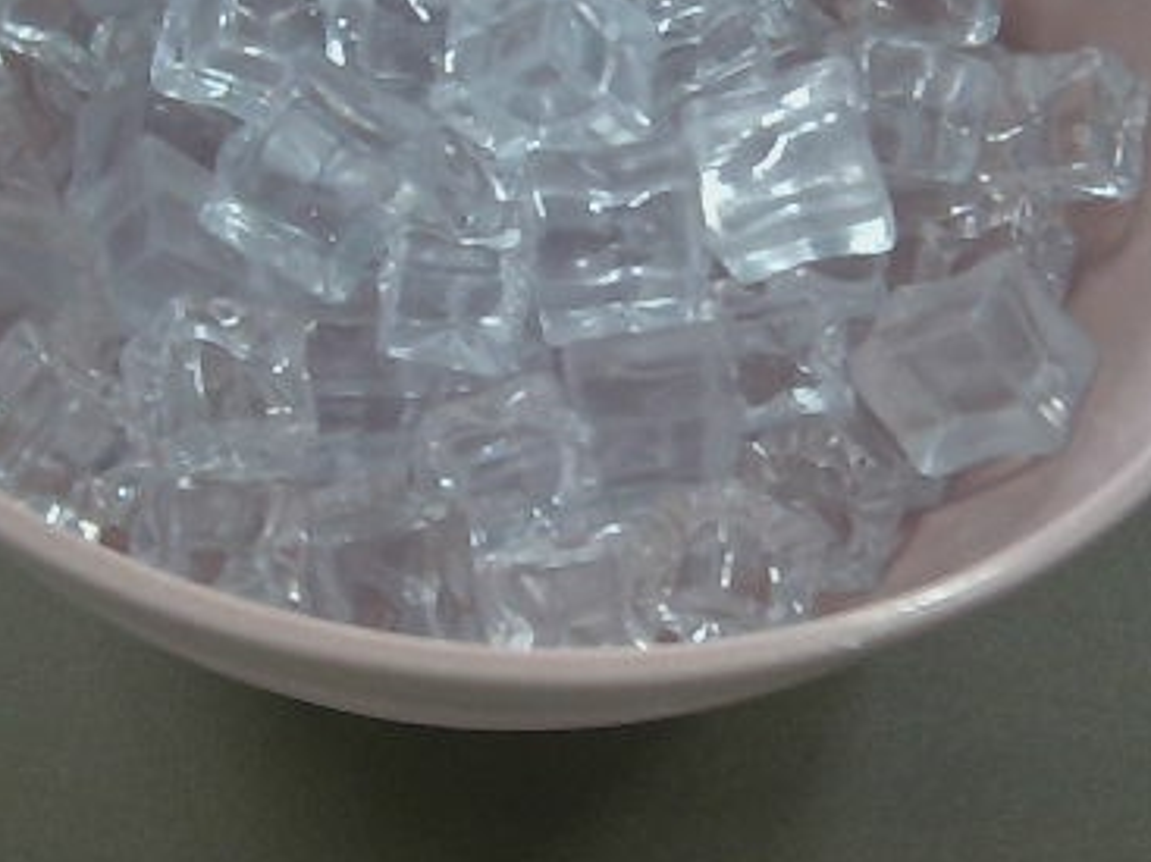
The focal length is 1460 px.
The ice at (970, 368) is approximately 0.029 m in width.
